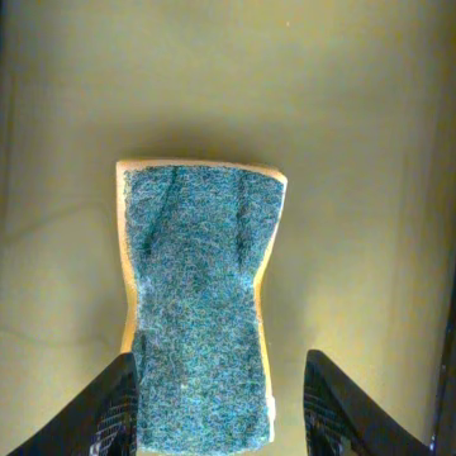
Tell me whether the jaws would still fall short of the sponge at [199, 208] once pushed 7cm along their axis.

nope

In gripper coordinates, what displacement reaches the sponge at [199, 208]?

left 0.6cm; up 2.3cm; forward 4.4cm

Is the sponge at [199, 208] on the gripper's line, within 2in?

yep

